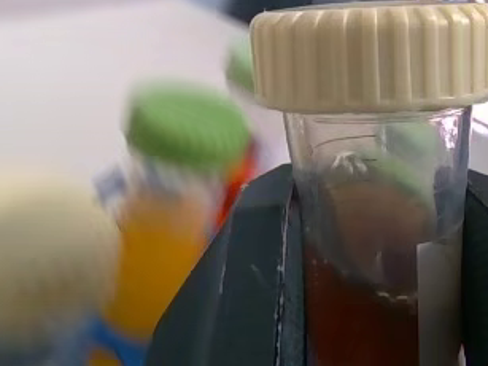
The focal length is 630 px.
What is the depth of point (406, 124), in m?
0.076
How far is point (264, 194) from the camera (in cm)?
8.4
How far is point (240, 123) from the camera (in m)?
0.189
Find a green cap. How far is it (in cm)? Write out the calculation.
Pixel: (188, 126)
Endpoints: (128, 109), (248, 142)
Size in pixels = √((248 - 128)² + (142 - 109)²) = 124 px
Physical size ≈ 3.6 cm
Distance from the camera = focal length × physical size / size in pixels = 630 × 3.6 / 124 = 18.3 cm
